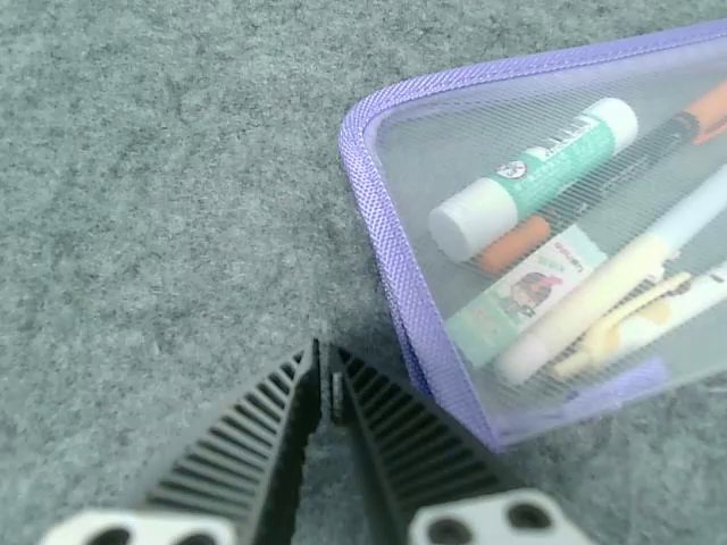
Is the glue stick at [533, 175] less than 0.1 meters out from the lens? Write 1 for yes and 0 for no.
0

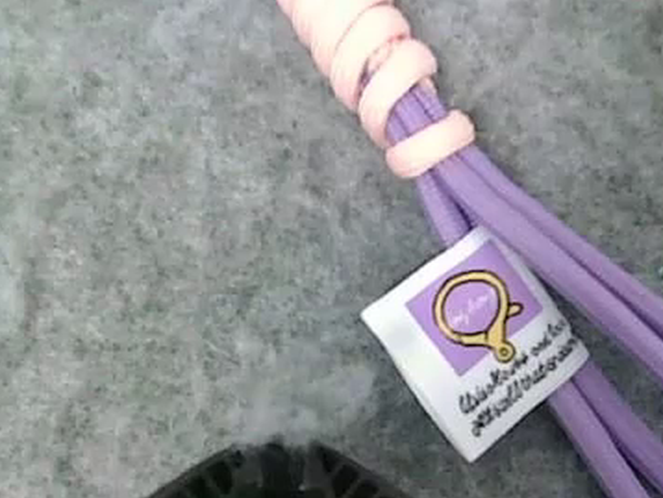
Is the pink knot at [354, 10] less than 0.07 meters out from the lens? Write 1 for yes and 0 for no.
0

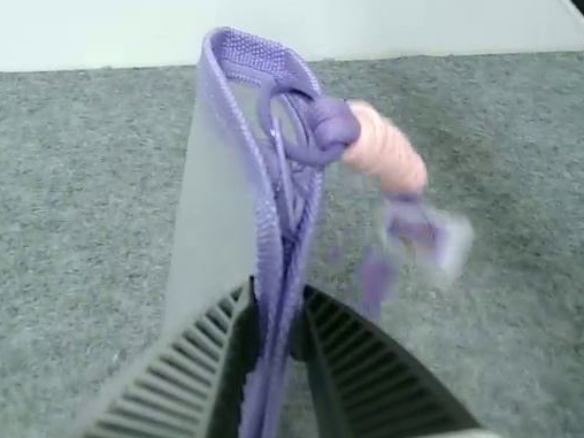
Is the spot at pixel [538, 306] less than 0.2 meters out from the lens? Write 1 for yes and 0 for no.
0

